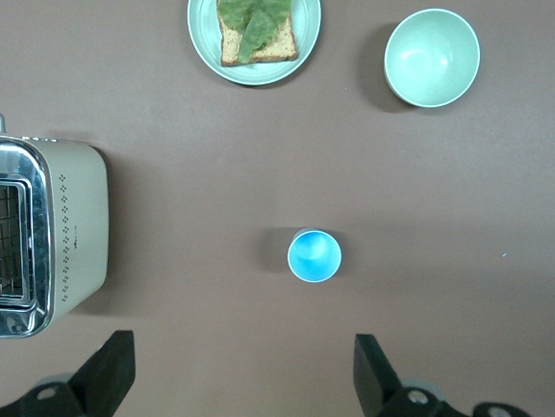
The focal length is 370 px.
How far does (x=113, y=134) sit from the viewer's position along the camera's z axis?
598 millimetres

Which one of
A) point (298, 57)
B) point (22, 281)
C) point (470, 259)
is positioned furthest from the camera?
point (470, 259)

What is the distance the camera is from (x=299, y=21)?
22.43 inches

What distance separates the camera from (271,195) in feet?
2.01

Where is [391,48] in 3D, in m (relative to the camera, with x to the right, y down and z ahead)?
(0.168, -0.237, 0.556)

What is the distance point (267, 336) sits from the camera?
2.112 ft

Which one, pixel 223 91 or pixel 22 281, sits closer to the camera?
pixel 22 281

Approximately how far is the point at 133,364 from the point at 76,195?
1.362 feet

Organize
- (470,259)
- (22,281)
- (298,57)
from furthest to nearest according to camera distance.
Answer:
(470,259)
(298,57)
(22,281)

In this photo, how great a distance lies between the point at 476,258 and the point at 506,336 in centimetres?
15.2

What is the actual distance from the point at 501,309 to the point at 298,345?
354 mm

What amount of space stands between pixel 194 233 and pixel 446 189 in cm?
42.1

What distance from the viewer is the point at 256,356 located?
2.126 feet

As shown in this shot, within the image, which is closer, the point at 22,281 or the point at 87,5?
the point at 22,281

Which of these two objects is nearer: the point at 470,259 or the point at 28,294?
the point at 28,294

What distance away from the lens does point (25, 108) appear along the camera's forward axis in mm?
591

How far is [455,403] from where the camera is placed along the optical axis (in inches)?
26.09

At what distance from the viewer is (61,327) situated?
63.8cm

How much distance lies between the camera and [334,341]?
25.42 inches

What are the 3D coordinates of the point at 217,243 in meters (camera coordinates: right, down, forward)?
(-0.100, 0.058, 0.622)

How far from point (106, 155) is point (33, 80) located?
164mm

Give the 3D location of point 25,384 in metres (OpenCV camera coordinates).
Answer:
(-0.454, 0.317, 0.651)

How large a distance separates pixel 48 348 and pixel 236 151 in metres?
0.48
